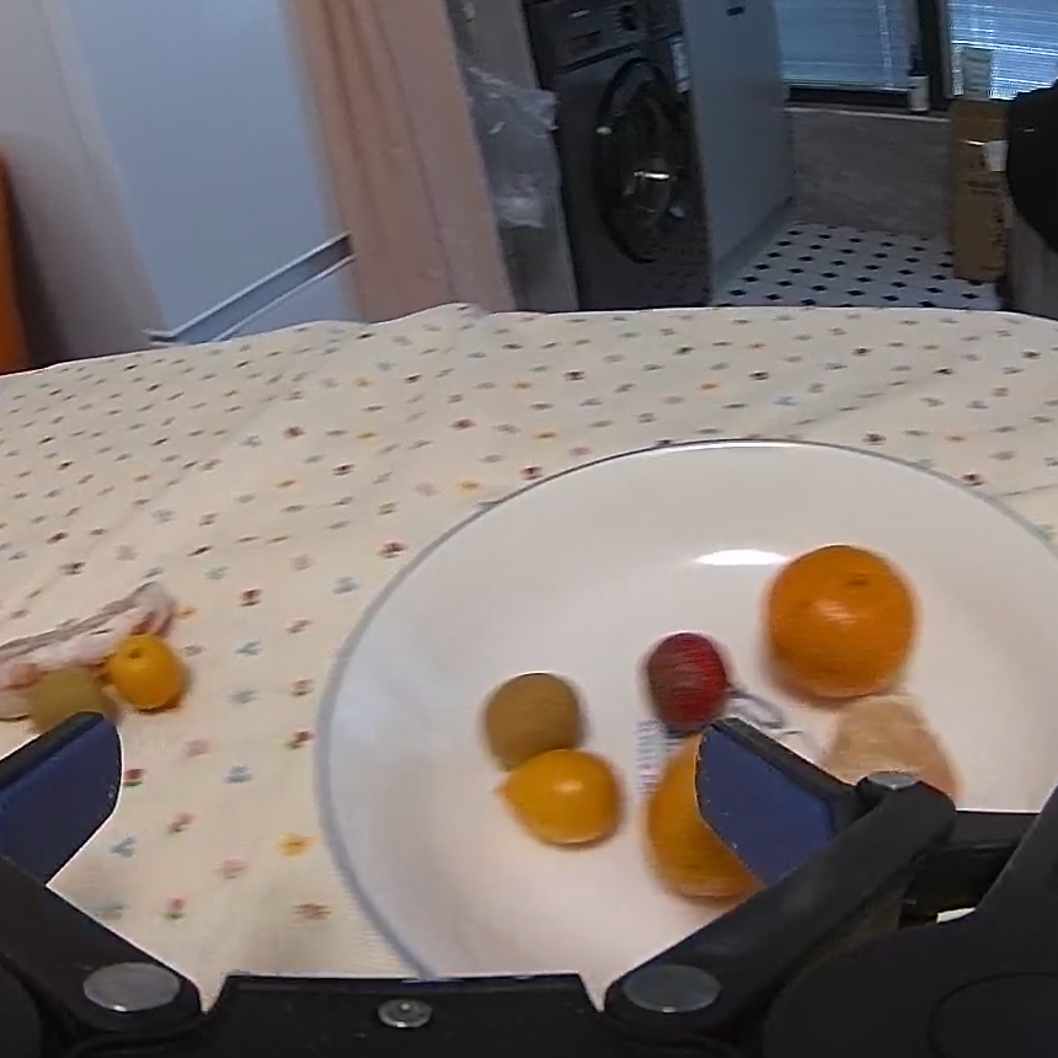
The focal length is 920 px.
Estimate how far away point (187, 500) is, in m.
0.398
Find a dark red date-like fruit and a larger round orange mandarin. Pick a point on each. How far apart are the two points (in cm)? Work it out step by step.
Dark red date-like fruit: at (687, 676), depth ~ 22.5 cm
Larger round orange mandarin: at (840, 619), depth ~ 21.3 cm
Offset in the image plane ~ 4.1 cm
Depth offset = 22.5 - 21.3 = 1.2 cm
Straight-line distance = sqrt(offset in the image plane**2 + depth offset**2) = sqrt(4.1**2 + 1.2**2) = 4.3 cm
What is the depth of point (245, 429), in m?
0.433
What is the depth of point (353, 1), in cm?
108.0
